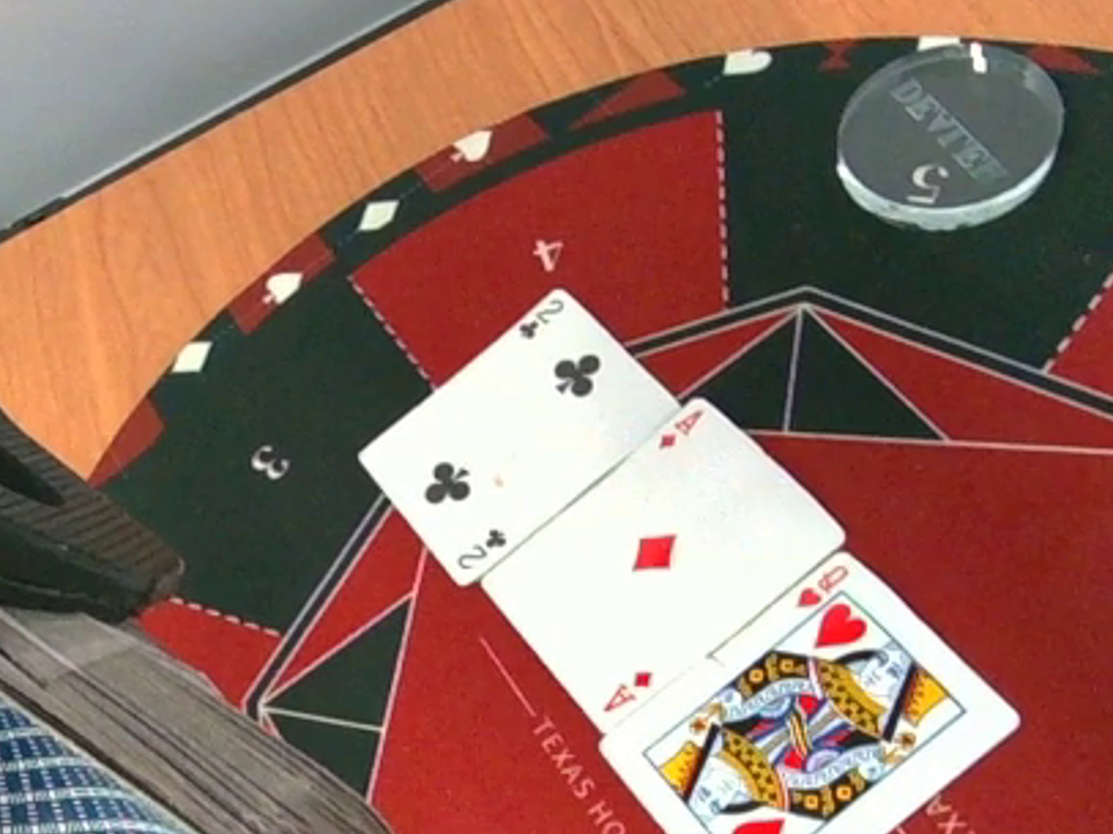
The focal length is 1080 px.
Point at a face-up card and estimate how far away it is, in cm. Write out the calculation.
Pixel: (540, 417)
Edges: (411, 523), (621, 348)
Span in the image = √((621 − 411)² + (523 − 348)²) = 273 px
Actual span ≈ 8.4 cm
Distance from the camera = focal length × actual span / span in the image = 1080 × 8.4 / 273 = 33.2 cm
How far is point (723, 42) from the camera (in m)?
0.362
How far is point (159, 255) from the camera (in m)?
0.413
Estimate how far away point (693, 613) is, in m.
0.294
